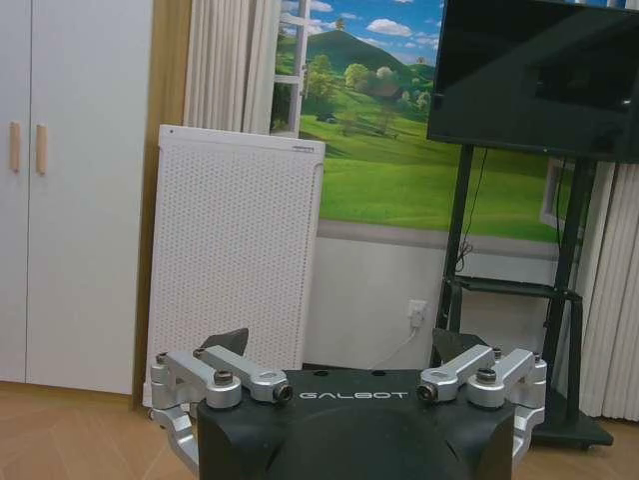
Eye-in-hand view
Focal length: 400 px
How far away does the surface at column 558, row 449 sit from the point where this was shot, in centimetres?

The surface at column 558, row 449 sits about 154.3 centimetres away.

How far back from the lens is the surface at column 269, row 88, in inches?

Maybe 66.8 inches.

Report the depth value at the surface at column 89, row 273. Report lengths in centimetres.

It's 140.9 centimetres away.

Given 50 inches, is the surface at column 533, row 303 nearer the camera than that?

No.

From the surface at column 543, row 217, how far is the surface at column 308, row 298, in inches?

48.4 inches or so.

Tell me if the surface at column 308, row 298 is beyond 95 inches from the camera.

No.

